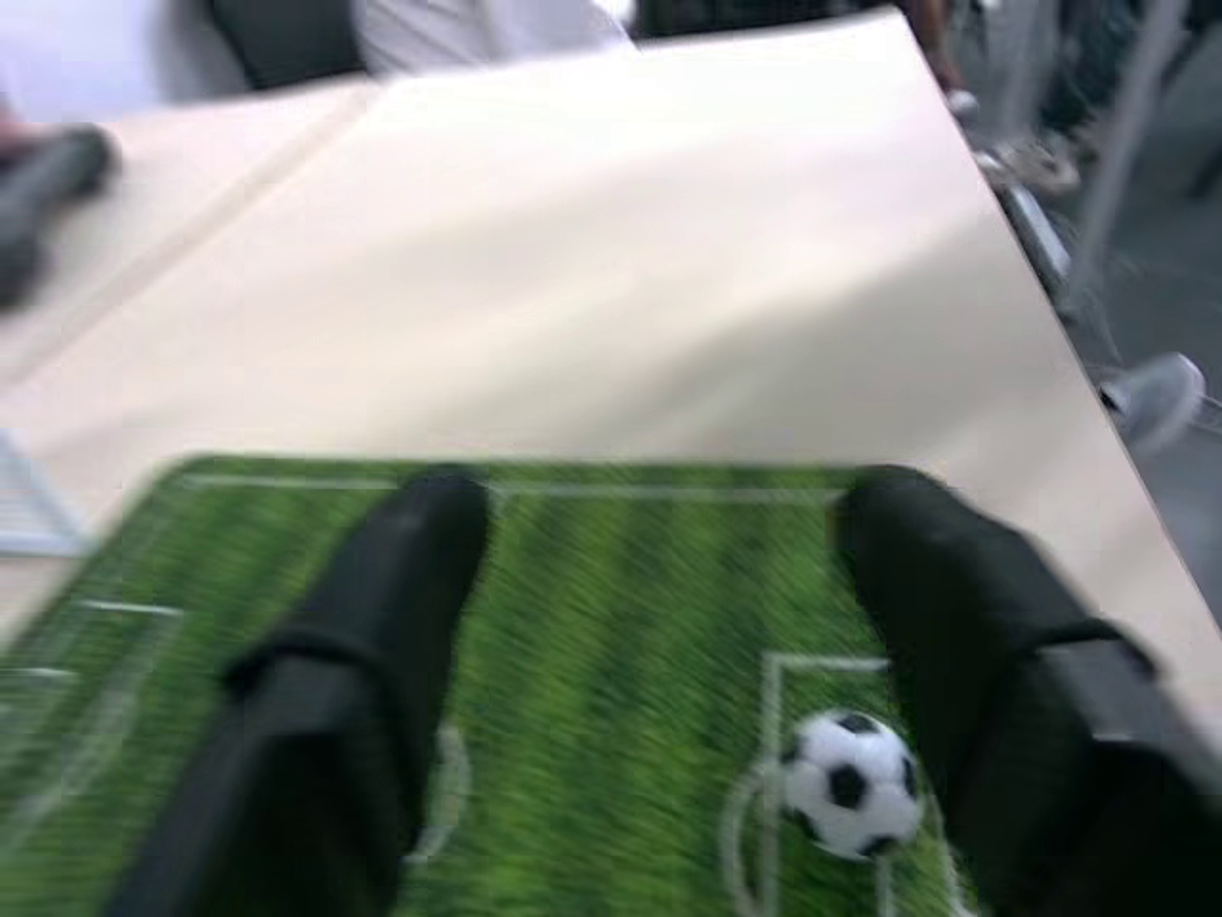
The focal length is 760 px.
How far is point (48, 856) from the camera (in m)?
0.159
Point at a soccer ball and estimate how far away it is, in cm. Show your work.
Pixel: (850, 797)
Edge pixels: (851, 713), (851, 858)
Size in the image = 858 - 713 = 145 px
Physical size ≈ 2.5 cm
Distance = focal length * physical size / size in the image = 760 * 2.5 / 145 = 13.1 cm
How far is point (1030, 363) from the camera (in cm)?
24.0
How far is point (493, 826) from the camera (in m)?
0.148
